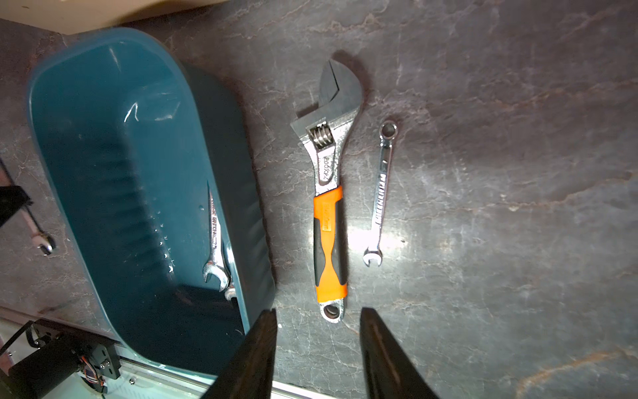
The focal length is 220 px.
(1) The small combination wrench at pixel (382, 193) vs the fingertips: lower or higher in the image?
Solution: higher
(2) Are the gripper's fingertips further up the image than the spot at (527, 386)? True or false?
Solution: true
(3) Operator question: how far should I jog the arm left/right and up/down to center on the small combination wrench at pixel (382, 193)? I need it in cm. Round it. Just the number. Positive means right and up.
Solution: [5, 1]
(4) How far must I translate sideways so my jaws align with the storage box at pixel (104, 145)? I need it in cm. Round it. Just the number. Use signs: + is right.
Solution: -20
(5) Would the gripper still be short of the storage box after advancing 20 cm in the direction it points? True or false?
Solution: false
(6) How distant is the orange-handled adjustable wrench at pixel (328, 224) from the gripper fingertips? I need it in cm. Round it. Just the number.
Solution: 9
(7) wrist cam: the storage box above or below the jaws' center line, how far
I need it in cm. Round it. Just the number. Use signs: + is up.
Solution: 3
